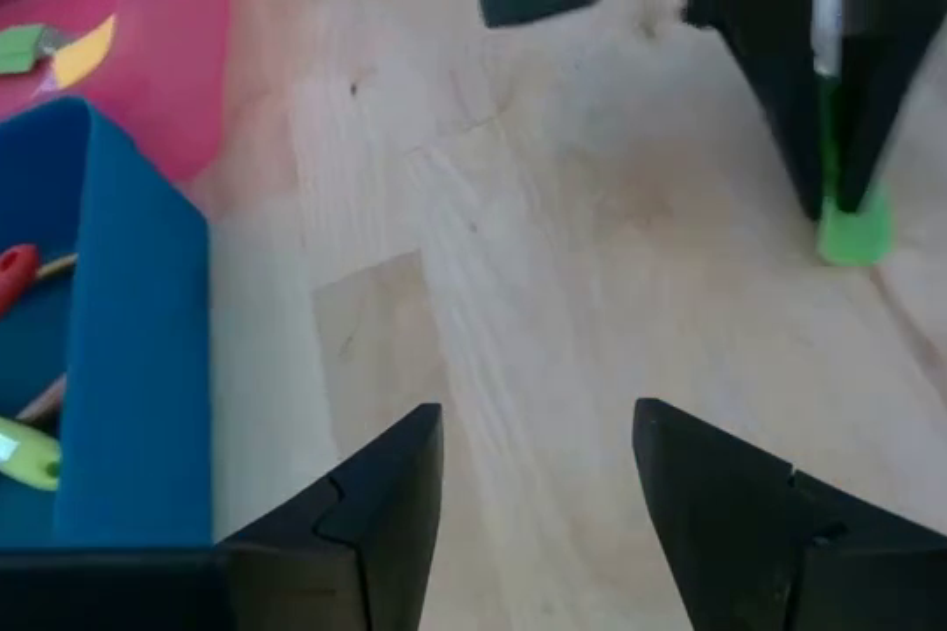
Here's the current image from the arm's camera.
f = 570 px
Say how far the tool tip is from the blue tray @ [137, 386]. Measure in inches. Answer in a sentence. From the fingertips, the distance to the blue tray @ [137, 386] comes to 5.5 inches.
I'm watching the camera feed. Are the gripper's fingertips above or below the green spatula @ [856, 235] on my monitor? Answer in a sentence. In the picture, the gripper's fingertips are below the green spatula @ [856, 235].
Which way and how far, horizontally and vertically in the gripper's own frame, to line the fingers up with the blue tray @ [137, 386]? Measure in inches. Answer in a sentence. Aligning the claw with the blue tray @ [137, 386] in the gripper's own frame takes 4.7 inches to the left and 1.0 inches down.
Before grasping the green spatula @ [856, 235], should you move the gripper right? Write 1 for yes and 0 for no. 1
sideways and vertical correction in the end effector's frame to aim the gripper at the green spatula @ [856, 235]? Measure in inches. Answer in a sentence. The alignment correction needed for the green spatula @ [856, 235] in the gripper's own frame is 4.2 inches to the right and 0.8 inches up.
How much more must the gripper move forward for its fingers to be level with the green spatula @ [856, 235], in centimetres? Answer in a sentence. In the gripper's forward direction, the gap from the tips to the green spatula @ [856, 235] measures 7.8 centimetres.
